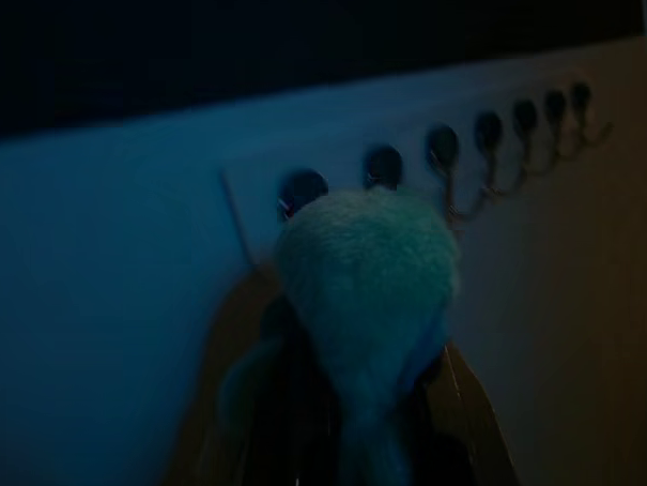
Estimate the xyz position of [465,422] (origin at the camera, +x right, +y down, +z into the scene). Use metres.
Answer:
(0.022, 0.028, 0.066)

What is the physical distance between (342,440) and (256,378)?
0.068 ft

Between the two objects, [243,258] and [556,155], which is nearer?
[243,258]

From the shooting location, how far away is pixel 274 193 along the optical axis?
0.467ft

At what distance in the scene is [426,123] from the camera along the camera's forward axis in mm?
181

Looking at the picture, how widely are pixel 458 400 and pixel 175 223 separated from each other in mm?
92

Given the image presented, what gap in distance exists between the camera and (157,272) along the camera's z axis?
12.3 centimetres

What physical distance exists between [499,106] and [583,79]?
8.2 centimetres

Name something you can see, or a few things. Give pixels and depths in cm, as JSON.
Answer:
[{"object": "pompom", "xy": [365, 279], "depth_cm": 6.9}, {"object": "hooks", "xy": [446, 162], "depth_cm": 18.9}]

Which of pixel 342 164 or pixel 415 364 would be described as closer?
pixel 415 364

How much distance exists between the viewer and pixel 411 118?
0.18 m

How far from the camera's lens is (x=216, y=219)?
132 mm

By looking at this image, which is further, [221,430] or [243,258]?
[243,258]

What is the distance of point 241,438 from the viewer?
0.07 meters

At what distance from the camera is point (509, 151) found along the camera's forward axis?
0.708ft

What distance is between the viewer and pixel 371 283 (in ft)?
0.23

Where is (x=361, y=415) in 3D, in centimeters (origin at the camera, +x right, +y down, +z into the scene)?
(0.6, 2.7, 6.6)

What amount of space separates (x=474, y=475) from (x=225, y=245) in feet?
0.31
